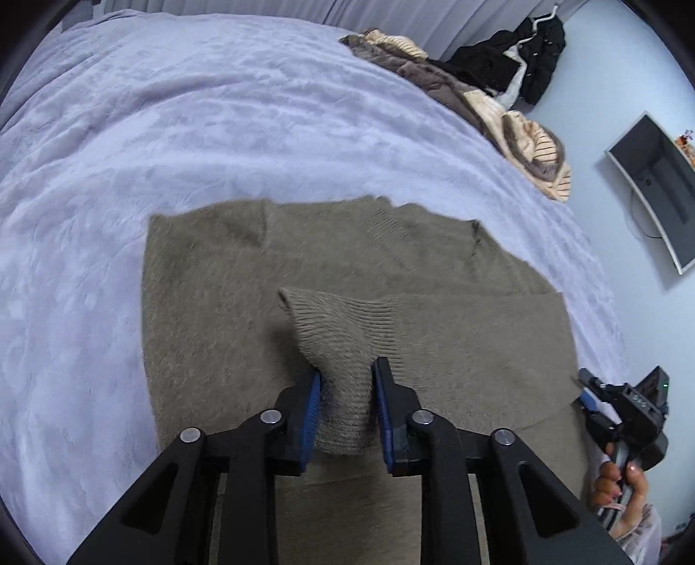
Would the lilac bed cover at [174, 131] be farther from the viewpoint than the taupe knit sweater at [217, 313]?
Yes.

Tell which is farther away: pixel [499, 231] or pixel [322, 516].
pixel [499, 231]

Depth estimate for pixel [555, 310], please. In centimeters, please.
27.9

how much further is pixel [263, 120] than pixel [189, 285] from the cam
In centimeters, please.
9.0

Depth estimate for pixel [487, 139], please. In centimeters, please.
47.4

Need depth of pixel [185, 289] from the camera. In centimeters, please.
13.4

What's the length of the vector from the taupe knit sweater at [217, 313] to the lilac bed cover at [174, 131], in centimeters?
20.1

